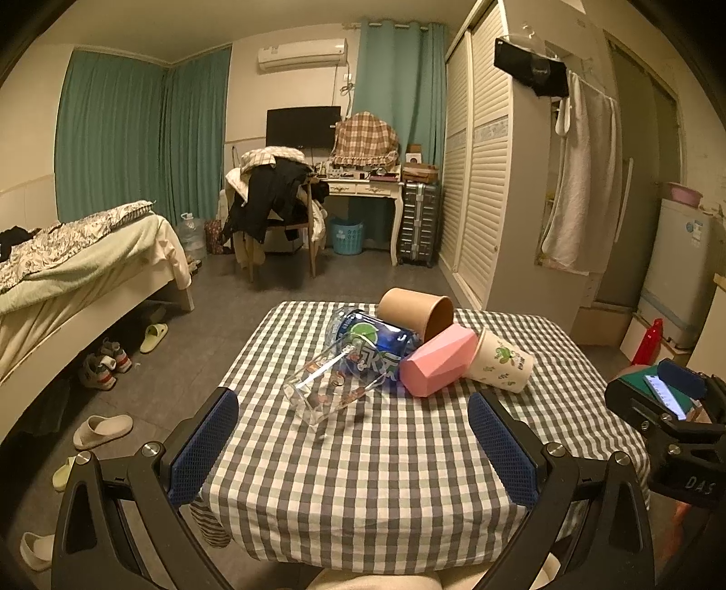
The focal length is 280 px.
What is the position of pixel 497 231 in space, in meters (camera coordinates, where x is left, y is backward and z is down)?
(-0.709, -1.201, -0.391)

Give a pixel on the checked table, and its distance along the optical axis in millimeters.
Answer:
[363, 454], 244 millimeters

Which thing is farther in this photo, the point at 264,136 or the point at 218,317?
the point at 264,136

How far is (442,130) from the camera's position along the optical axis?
2.095m

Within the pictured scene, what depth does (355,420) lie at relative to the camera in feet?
0.930

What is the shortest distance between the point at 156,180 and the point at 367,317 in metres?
3.622

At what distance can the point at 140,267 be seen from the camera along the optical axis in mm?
1016

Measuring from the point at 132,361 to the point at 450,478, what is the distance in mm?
1416

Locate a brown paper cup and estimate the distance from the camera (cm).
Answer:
[415,313], 35.8 cm

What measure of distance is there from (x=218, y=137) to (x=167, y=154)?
0.789 meters

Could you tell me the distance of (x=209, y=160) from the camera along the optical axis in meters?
2.510

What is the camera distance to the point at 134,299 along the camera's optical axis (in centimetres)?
100.5

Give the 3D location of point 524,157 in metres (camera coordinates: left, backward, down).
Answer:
(-0.730, -0.887, -0.653)

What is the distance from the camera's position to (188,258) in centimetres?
218.8

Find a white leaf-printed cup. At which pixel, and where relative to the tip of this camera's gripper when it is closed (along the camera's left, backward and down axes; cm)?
(499, 363), offset (-17.5, -16.5, 2.8)

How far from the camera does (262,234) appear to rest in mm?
1648

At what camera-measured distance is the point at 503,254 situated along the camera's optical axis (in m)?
1.098

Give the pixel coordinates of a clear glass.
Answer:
(322, 390)

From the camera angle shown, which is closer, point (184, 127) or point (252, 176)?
point (252, 176)

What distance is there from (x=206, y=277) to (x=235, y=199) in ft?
2.391

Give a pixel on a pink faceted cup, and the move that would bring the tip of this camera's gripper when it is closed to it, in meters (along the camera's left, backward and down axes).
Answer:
(438,361), offset (-0.096, -0.169, 0.022)

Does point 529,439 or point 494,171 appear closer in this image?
point 529,439
